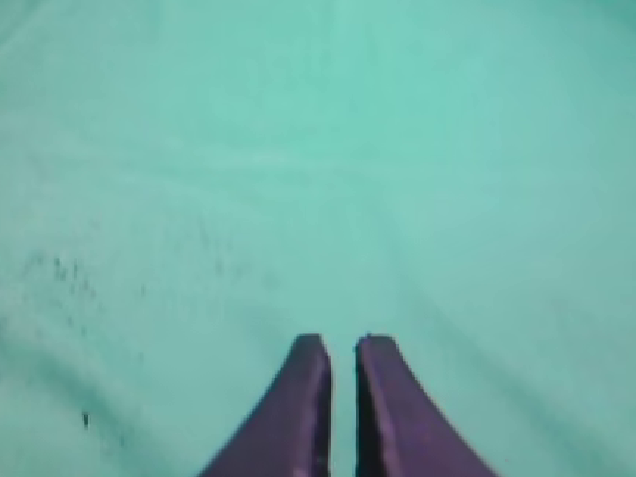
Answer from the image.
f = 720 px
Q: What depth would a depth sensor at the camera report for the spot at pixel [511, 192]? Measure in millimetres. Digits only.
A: 381
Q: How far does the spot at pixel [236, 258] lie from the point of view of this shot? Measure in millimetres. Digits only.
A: 346
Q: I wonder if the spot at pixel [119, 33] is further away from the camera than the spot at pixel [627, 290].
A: yes
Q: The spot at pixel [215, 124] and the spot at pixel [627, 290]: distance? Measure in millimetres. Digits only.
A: 250
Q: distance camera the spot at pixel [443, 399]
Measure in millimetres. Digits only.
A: 283
